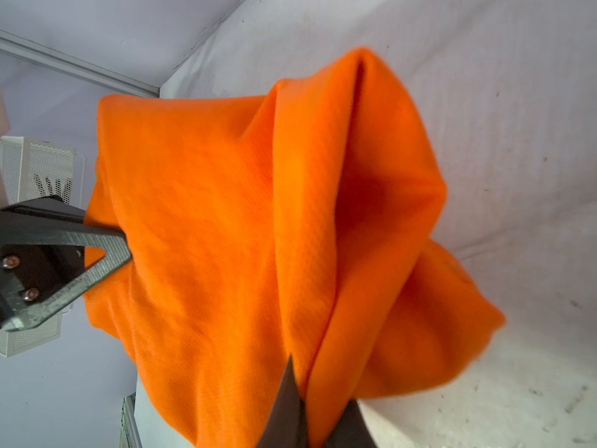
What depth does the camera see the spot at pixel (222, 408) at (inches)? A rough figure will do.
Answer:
5
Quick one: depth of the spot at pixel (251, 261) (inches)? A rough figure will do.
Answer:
5
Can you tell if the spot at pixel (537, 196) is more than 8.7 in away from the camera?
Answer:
no
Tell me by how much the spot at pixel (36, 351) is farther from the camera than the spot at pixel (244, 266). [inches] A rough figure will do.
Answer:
18
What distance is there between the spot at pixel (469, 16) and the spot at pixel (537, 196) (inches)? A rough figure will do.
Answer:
3
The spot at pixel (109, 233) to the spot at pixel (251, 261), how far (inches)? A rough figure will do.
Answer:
4
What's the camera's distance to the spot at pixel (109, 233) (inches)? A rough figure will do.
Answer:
6
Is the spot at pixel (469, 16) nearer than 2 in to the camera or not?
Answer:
no
